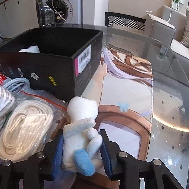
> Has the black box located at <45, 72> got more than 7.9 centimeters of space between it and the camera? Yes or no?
yes
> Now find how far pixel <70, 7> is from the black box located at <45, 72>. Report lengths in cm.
118.5 centimeters
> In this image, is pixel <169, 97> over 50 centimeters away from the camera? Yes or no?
no
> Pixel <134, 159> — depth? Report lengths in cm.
7.3 centimeters
